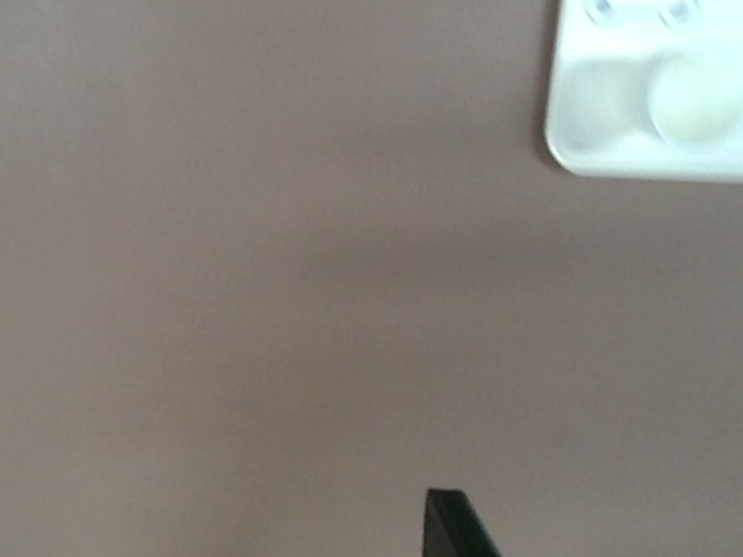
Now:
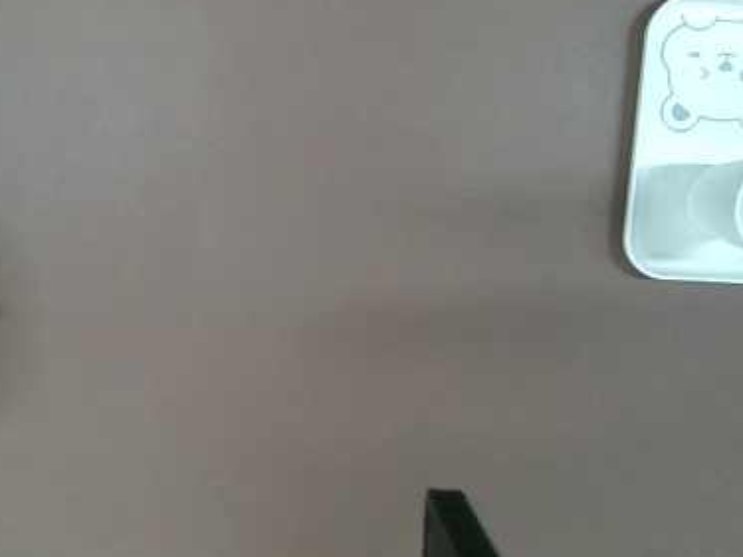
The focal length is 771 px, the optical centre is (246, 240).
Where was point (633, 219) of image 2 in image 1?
[555, 114]
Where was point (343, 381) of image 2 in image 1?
[274, 276]
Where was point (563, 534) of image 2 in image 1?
[484, 416]
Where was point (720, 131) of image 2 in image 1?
[640, 24]
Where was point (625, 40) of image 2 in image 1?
out of view
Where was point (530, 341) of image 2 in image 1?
[455, 234]
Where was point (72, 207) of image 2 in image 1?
out of view
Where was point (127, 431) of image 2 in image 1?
[61, 331]
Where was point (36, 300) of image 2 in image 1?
out of view
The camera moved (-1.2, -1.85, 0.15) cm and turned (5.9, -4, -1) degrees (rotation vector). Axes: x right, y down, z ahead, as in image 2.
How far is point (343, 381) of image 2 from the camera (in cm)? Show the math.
Match in image 1: (274, 276)
Lens distortion: small
Without the rotation = (274, 276) rotated by (-5.9, 4, 1) degrees = (327, 358)
Disparity in y = 358 - 381 = -23 px
Pixels from centre = 358 - 240 = 118 px
Depth = (focal length * move down - pixels from centre * move ahead) / disparity = (771 * (-1.85) - 118 * 0.15) / (-23) = (-1426.35 - 17.7) / (-23) = -1444.05 / (-23) = 62.8 cm
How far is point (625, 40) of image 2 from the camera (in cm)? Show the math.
Match in image 1: out of view, so can't triangulate
Depth: about 59.7 cm
